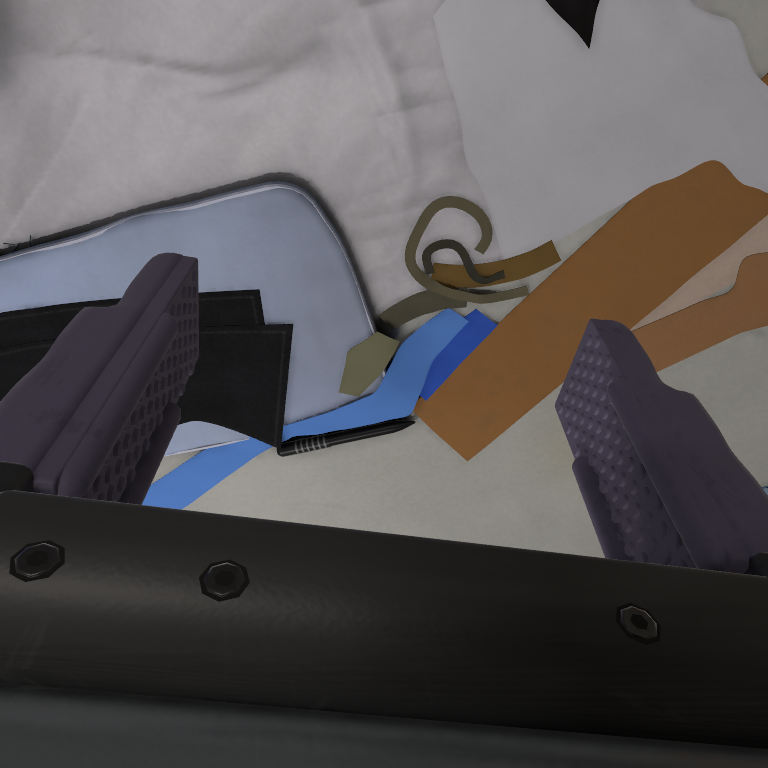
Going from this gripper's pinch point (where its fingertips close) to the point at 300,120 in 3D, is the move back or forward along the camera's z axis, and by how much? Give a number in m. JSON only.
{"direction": "forward", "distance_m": 0.222}

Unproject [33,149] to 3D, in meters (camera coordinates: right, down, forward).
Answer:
(-0.223, -0.149, 0.385)

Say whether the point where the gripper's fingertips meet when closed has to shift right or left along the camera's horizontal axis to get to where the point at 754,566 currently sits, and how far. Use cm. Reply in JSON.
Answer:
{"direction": "right", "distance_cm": 5.2}

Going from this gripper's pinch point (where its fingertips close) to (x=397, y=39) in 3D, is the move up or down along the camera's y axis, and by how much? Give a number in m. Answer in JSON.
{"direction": "up", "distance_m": 0.187}

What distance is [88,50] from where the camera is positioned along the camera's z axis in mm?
352

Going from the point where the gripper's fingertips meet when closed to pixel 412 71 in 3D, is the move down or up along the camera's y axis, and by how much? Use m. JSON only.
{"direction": "up", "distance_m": 0.174}

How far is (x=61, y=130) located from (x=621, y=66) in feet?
1.13

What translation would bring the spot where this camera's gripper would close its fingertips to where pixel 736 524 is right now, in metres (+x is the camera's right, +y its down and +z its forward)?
(0.053, 0.034, -0.059)

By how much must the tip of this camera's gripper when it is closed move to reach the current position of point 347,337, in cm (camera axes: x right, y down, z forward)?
(-2.9, -2.3, 29.5)

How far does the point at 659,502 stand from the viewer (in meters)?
0.11

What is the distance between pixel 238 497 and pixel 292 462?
0.07 meters

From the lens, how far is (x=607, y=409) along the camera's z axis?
0.13m

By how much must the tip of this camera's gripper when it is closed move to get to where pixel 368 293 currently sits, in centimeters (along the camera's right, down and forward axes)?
(-1.3, -5.4, 29.0)

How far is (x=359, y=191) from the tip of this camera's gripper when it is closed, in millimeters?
273

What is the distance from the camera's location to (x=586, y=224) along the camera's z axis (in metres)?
0.41

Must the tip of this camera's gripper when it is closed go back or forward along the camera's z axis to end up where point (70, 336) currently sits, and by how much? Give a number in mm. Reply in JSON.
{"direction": "back", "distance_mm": 48}

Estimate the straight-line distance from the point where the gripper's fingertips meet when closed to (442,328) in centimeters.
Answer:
30.8

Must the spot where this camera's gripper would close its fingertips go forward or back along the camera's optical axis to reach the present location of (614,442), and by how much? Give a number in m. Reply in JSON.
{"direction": "back", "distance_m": 0.026}

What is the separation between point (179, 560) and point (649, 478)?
0.283 ft

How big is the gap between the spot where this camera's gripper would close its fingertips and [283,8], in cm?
28.1
